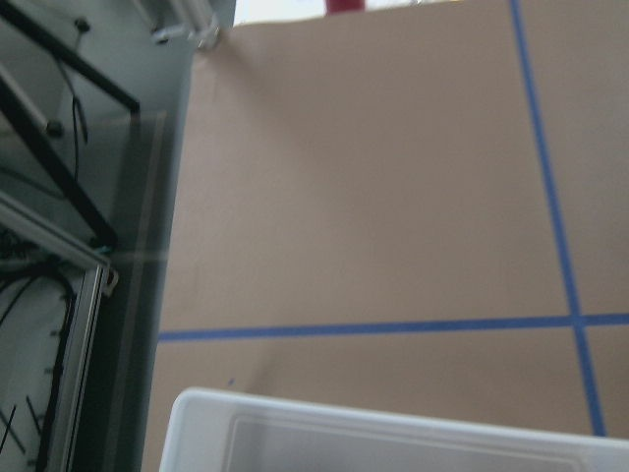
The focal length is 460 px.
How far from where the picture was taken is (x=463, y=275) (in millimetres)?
434

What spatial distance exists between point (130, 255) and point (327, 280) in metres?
1.146

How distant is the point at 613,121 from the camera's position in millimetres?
469

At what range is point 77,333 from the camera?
4.153ft

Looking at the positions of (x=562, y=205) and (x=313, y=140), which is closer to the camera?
(x=562, y=205)

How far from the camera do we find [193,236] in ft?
1.630

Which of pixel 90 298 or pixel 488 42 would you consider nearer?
pixel 488 42

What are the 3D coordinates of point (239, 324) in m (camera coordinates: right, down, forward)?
(-0.075, 0.085, 0.451)

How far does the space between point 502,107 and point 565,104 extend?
2.51 inches

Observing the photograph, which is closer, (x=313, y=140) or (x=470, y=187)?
(x=470, y=187)

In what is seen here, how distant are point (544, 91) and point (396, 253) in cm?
24.6

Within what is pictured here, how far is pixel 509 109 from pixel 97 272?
3.999 ft

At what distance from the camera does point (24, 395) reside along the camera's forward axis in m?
1.217

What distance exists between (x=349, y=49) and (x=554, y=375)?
1.383 feet

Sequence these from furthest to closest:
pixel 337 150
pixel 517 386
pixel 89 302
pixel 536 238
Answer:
pixel 89 302 > pixel 337 150 > pixel 536 238 > pixel 517 386

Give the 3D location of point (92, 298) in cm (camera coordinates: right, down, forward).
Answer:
(-63.3, 17.0, 130.4)

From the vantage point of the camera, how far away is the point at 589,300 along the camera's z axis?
1.337 feet

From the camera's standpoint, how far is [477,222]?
452 millimetres

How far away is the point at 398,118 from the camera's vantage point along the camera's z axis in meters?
0.513

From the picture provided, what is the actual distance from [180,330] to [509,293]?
0.319 m

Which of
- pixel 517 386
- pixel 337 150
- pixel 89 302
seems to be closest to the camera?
pixel 517 386

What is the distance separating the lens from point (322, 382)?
1.370ft

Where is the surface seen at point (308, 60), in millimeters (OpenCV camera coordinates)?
(-9, -221, 566)
